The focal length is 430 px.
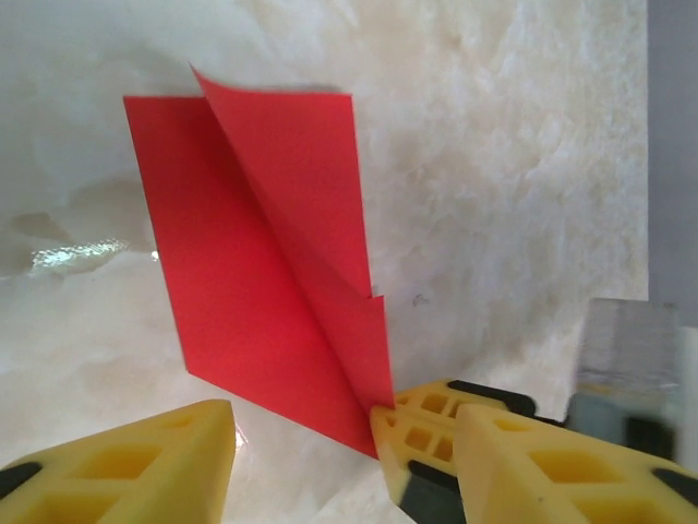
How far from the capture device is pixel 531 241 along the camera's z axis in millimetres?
323

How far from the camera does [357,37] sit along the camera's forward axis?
20.0 cm

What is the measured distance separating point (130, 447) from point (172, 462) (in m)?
0.011

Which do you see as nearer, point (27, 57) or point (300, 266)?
point (27, 57)

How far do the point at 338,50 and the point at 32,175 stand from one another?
0.437 ft

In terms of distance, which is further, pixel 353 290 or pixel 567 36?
pixel 567 36

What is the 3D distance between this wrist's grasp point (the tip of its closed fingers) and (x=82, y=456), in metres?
0.050

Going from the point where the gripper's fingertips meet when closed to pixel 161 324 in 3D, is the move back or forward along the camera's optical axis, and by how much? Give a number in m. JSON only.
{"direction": "forward", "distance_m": 0.056}

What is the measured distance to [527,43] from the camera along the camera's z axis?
304mm

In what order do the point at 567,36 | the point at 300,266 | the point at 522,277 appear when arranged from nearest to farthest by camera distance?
the point at 300,266 → the point at 522,277 → the point at 567,36

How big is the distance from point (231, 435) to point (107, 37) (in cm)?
12.6

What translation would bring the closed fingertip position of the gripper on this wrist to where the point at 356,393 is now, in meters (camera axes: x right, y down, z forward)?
(0.006, 0.026, 0.110)

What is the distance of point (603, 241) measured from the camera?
42.2 centimetres

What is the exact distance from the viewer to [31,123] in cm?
12.2

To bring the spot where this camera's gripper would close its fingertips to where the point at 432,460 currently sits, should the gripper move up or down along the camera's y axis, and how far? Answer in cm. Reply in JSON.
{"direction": "down", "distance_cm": 4.0}

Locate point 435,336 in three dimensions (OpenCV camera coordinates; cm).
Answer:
(5.5, 4.1, 25.0)

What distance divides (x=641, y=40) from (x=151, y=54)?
543mm

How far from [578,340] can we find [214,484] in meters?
0.395

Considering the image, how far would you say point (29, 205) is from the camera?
123mm

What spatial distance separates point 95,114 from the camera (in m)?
0.132

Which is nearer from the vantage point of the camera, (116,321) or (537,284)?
(116,321)

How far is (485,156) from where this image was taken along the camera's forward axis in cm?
27.6

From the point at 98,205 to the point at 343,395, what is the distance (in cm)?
13.2

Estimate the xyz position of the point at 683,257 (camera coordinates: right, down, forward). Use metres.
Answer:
(0.453, -0.011, 0.563)

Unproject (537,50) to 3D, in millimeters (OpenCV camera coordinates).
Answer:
(145, -159, 315)

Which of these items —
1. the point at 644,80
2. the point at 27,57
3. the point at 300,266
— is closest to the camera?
the point at 27,57

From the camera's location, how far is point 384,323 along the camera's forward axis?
0.680 feet
